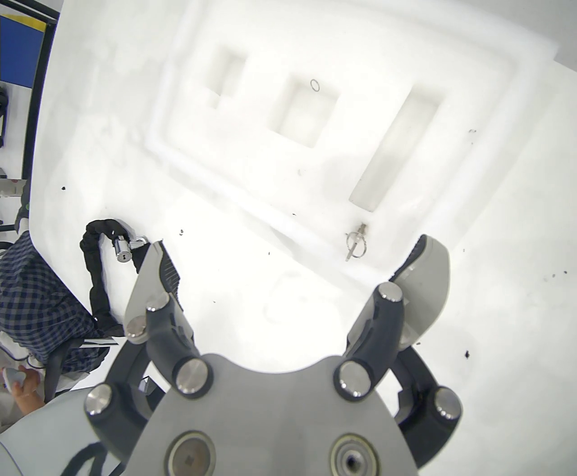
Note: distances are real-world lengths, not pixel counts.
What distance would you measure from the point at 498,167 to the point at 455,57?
0.301 ft

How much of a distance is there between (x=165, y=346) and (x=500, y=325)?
0.26 metres

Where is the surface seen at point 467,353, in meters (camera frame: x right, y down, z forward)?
(0.176, 0.118, 0.187)

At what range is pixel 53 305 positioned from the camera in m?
0.49

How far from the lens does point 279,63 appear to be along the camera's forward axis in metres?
0.19

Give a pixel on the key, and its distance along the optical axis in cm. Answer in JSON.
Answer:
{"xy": [356, 241], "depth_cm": 18.0}

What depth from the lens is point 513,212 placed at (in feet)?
0.53

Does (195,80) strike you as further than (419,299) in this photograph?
Yes

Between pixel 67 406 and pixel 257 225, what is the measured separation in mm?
498

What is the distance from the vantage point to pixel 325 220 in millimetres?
188

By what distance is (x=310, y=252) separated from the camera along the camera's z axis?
23.3cm

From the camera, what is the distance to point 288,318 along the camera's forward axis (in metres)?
0.25

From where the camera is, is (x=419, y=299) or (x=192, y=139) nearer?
(x=419, y=299)

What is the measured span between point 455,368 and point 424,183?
0.598ft

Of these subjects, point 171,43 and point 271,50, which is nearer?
point 271,50

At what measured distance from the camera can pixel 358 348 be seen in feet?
0.22

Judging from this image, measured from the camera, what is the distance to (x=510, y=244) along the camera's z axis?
0.17 metres

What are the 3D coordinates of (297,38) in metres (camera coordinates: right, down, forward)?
(0.014, -0.167, 0.181)
